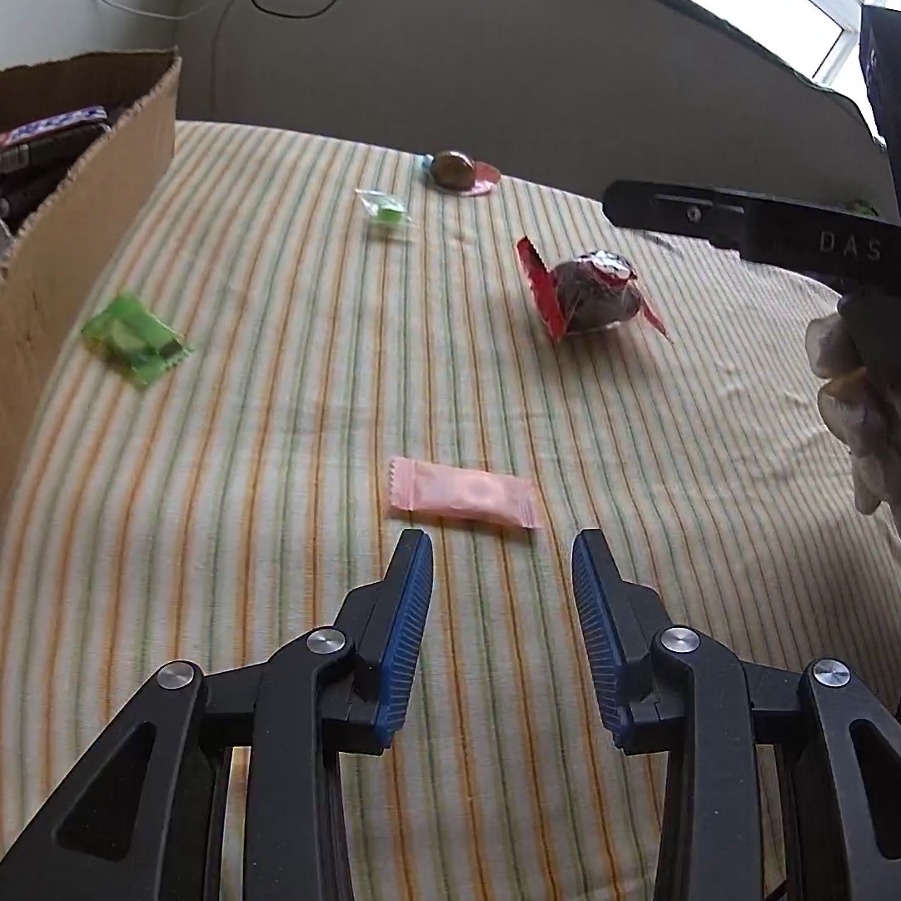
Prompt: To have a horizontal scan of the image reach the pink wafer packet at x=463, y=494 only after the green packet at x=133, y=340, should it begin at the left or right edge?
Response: left

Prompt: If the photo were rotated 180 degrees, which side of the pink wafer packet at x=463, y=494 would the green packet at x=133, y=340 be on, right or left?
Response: right

